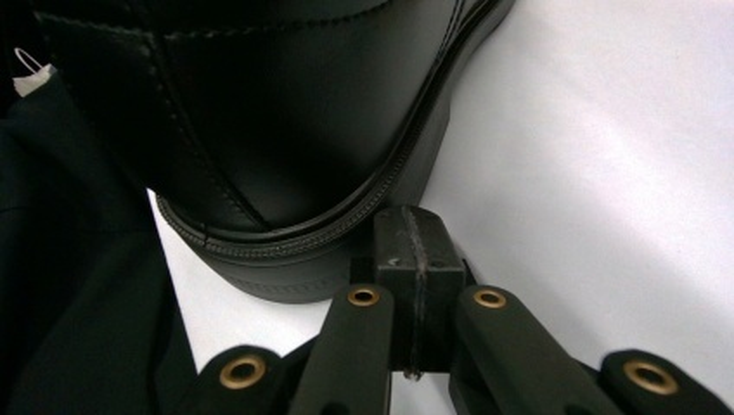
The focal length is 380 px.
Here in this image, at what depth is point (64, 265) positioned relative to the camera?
0.238m

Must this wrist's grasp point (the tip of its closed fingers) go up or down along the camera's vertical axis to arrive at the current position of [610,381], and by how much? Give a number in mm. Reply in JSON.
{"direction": "down", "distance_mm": 19}

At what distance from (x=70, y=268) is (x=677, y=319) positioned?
30.8 centimetres

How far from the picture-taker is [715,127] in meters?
0.131

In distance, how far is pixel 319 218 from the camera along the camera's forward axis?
104 mm

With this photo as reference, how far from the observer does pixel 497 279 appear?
0.392 ft

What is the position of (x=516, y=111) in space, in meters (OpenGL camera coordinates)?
(0.060, 0.038, -0.149)

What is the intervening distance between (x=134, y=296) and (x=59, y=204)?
92mm

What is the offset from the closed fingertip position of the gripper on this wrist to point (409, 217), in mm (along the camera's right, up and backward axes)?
(2, 4, 20)

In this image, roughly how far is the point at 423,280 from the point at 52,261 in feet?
0.860

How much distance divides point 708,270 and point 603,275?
0.094 feet

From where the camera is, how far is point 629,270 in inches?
4.46

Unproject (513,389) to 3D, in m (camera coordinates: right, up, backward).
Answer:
(0.020, -0.025, -0.051)

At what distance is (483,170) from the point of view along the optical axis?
13.9cm

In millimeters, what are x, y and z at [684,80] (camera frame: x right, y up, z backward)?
(121, 48, -142)

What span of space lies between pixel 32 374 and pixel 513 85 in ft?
0.918

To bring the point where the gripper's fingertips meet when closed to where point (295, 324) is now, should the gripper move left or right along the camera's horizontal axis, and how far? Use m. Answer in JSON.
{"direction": "left", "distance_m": 0.034}

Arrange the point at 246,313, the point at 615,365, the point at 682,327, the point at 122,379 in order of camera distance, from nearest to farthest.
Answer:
the point at 615,365
the point at 682,327
the point at 246,313
the point at 122,379

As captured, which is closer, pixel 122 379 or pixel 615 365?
pixel 615 365

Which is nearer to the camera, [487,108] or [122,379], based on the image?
[487,108]

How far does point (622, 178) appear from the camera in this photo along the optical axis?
0.128 m

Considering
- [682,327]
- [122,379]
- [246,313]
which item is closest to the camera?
[682,327]

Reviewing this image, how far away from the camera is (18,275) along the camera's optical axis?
21.4 cm

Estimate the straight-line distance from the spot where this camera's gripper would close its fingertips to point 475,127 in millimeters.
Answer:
63

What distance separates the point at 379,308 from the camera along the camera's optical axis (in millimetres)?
66

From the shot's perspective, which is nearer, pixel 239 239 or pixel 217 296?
pixel 239 239
